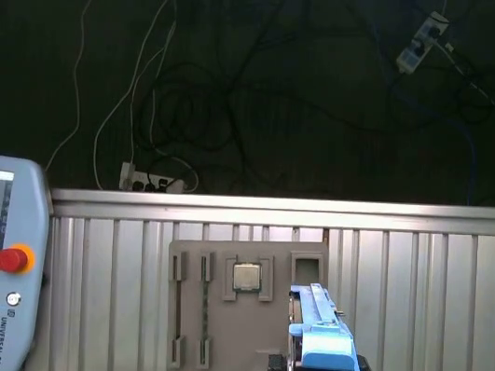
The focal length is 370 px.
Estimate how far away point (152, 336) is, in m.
0.489
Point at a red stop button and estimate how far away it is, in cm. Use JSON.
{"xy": [13, 258], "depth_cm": 43.3}
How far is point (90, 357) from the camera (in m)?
0.489
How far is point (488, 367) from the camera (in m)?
0.491
